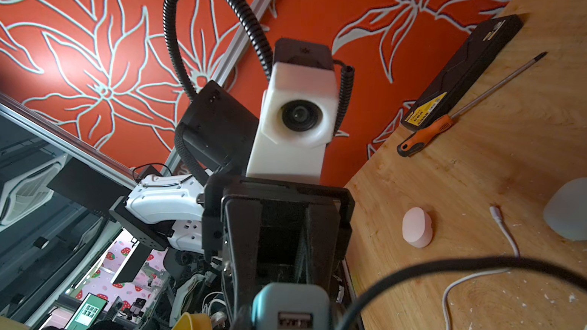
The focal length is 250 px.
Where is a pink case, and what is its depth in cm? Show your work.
Location: (417, 226)
Edges: (415, 207), (419, 248)
Size in pixels = √((419 - 415)² + (248 - 207)²) = 41 px
Actual size ≈ 6.1 cm
Distance from the camera = focal length · actual size / size in pixels = 250 · 6.1 / 41 = 37.2 cm
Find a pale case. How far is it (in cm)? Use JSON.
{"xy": [581, 208], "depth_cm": 24.3}
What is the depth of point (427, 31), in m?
0.598
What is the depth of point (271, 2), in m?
0.564
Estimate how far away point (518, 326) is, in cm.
25.5
